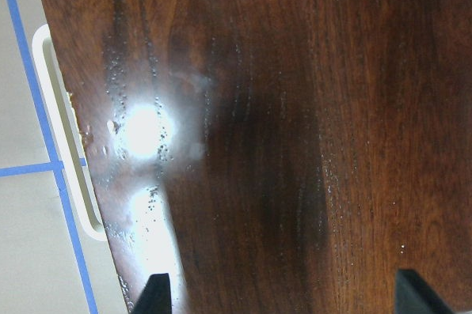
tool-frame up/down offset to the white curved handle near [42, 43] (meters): 0.118 up
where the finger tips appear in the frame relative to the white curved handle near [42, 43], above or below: below
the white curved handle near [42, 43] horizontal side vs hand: left
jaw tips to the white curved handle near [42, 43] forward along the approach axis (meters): 0.107
